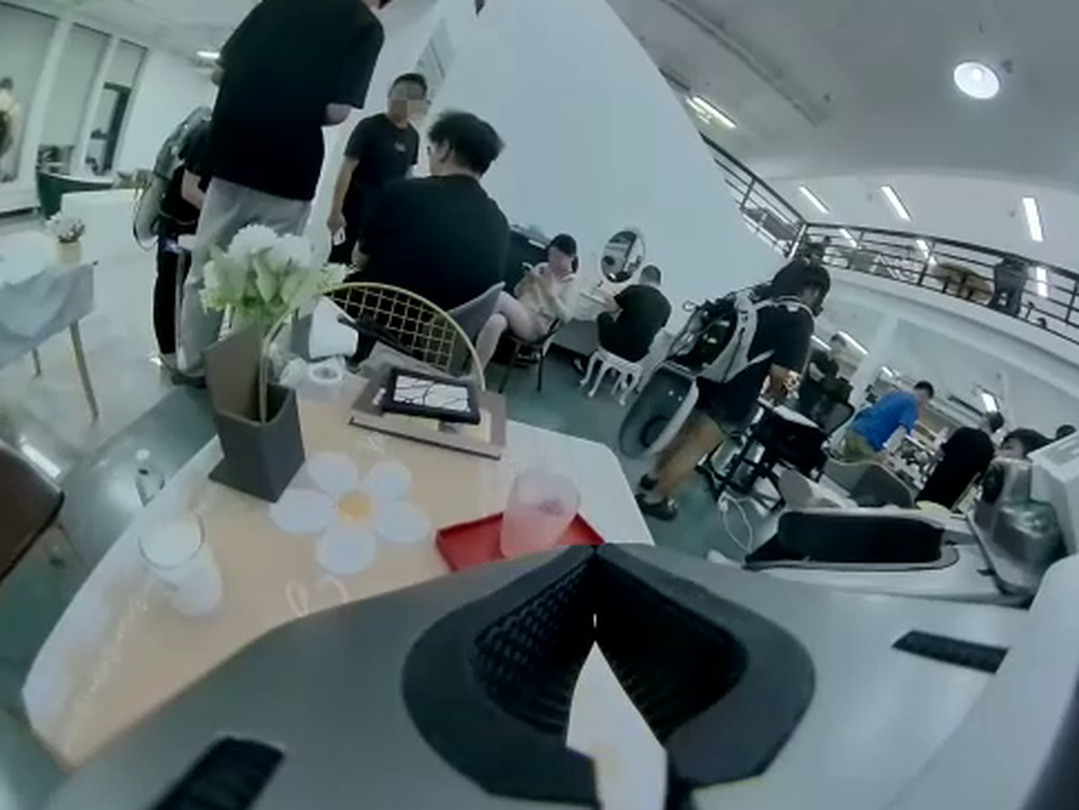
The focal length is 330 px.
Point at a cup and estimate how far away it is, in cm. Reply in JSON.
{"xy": [546, 501], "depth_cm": 34.6}
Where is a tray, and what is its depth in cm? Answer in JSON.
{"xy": [466, 546], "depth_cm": 33.9}
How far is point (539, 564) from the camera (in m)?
0.09
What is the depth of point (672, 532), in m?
1.59
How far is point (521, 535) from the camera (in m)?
0.34
